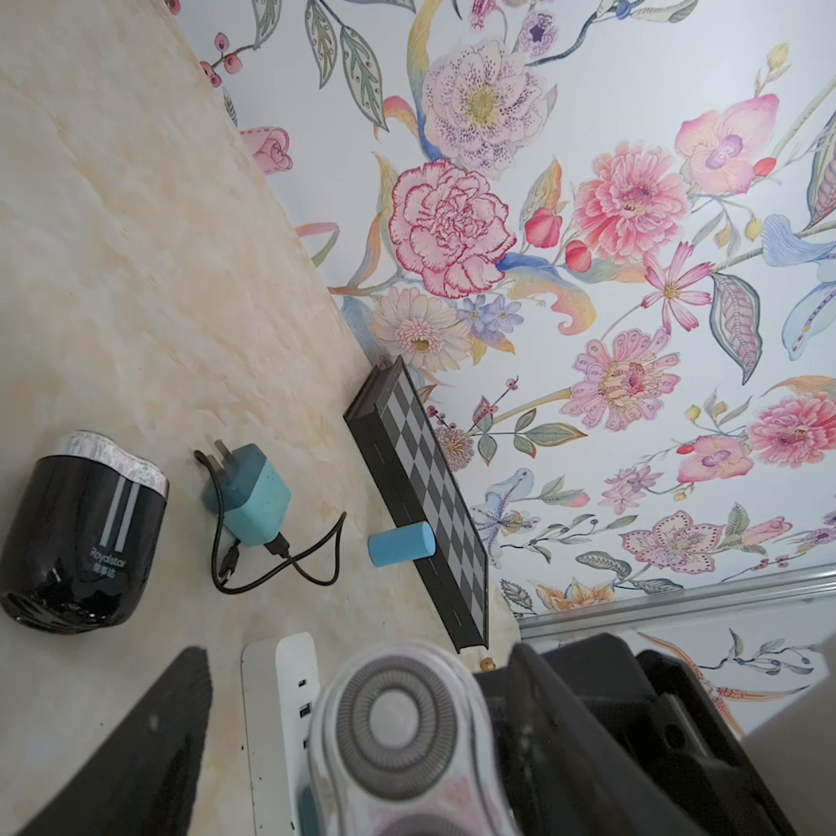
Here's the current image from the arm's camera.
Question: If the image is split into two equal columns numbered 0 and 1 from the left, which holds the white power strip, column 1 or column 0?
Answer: column 0

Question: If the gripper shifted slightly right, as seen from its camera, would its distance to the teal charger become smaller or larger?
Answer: larger

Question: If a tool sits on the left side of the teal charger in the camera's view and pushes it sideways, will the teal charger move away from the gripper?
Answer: no

